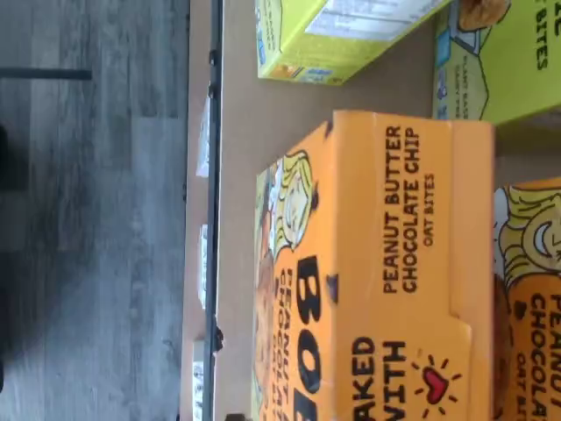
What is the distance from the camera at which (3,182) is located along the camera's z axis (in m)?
0.926

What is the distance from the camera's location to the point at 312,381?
0.156 meters

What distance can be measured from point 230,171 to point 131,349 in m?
0.754

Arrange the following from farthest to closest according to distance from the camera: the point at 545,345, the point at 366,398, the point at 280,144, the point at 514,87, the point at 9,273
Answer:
the point at 9,273 → the point at 280,144 → the point at 514,87 → the point at 545,345 → the point at 366,398

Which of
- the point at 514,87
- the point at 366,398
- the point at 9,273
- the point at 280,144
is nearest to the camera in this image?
the point at 366,398

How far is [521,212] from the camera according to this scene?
0.231 m

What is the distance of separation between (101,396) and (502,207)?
0.877 metres

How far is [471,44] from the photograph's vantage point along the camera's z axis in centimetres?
27.7

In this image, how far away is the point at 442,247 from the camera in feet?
0.493

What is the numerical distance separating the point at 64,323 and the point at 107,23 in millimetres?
544

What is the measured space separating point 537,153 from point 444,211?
197mm

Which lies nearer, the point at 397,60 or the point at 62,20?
the point at 397,60

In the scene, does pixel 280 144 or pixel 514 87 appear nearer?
pixel 514 87

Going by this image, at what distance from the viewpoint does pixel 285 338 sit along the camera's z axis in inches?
7.39

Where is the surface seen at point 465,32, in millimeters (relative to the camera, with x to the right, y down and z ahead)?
(94, -100, 283)

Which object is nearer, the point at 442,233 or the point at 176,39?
the point at 442,233

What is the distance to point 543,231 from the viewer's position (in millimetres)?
217

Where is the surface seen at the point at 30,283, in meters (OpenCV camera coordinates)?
(-0.449, 0.111, 0.928)

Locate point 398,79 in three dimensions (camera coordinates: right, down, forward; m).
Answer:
(0.065, -0.082, 0.311)

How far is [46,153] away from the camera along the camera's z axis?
94.1cm

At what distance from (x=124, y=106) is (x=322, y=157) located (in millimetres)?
891

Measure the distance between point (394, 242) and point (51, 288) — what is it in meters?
0.910

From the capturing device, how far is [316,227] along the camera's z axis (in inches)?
6.18
